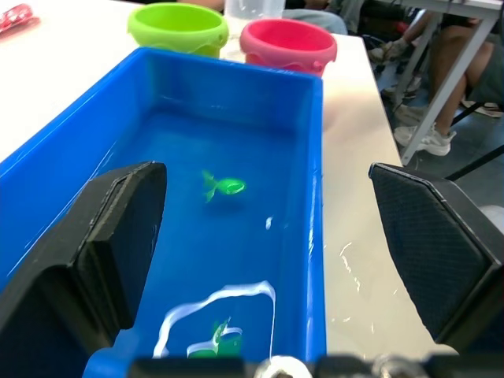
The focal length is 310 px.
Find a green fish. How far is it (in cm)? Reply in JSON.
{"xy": [230, 187], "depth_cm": 25.4}
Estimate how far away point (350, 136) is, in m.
0.38
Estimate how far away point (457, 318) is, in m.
0.06
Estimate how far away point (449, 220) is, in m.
0.06
